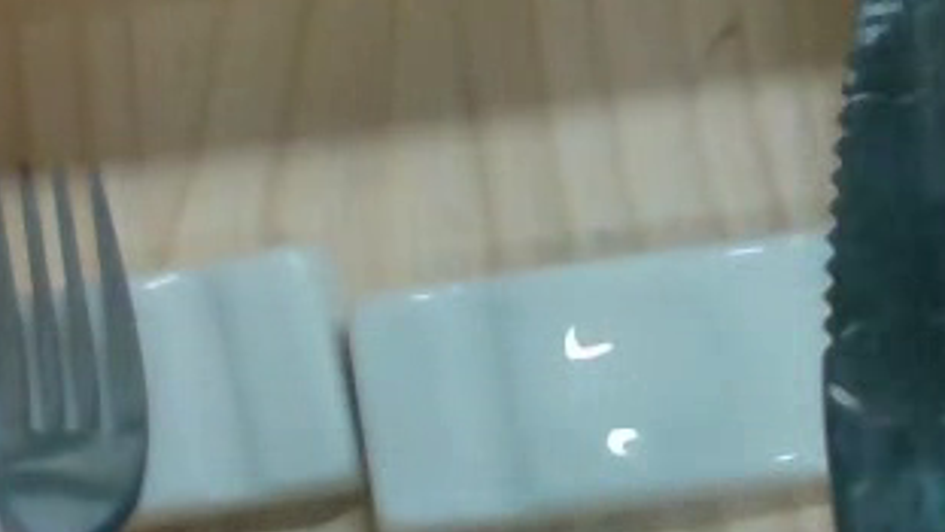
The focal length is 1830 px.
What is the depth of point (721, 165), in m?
0.354
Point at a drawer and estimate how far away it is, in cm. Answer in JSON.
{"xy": [439, 38], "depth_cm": 35.9}
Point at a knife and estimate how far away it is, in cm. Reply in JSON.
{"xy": [907, 372], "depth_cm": 16.8}
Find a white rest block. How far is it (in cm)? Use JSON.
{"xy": [648, 381], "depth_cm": 32.9}
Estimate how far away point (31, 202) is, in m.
0.316
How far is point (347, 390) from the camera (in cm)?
33.5
